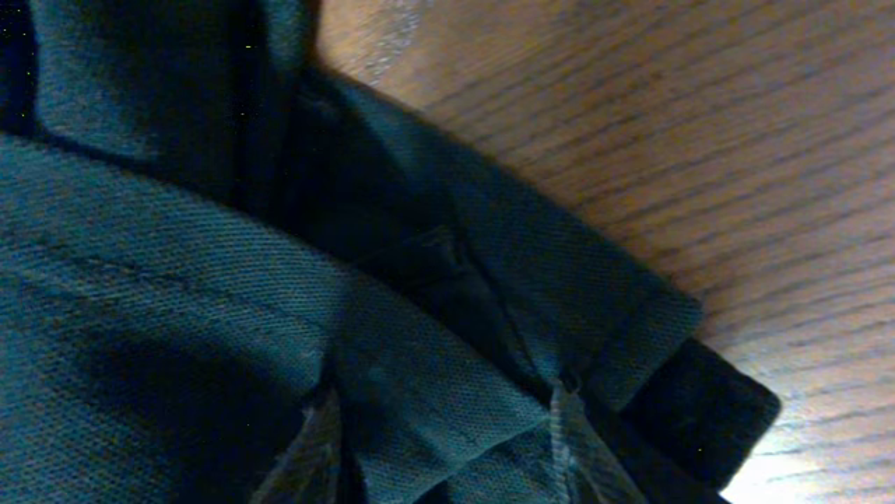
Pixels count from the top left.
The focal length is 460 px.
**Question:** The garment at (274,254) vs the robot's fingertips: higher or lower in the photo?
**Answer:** higher

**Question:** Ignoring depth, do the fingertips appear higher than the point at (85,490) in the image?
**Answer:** yes

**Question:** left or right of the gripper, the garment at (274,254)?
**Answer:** left

